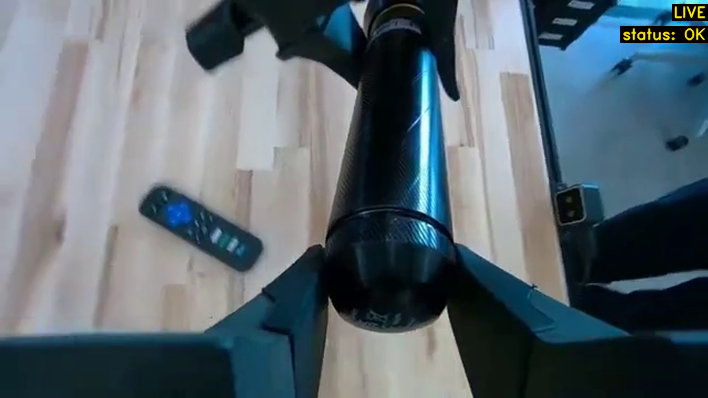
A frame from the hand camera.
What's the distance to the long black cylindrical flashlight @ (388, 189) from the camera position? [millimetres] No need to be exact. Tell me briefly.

Approximately 96 mm.

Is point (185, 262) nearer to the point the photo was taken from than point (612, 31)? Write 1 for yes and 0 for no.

1

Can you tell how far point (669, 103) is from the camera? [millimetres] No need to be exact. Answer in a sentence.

The camera is 1483 mm from point (669, 103).

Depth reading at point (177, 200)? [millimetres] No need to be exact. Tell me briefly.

390 mm or so.

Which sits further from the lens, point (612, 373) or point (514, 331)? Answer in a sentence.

The farther one is point (514, 331).

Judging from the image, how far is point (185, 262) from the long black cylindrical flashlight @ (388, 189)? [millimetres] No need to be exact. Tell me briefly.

347 mm or so.

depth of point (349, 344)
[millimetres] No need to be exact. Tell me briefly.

380 mm, roughly.

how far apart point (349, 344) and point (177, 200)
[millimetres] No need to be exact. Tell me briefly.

Approximately 242 mm.

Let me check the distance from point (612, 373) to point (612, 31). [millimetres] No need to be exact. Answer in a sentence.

They're about 2014 mm apart.

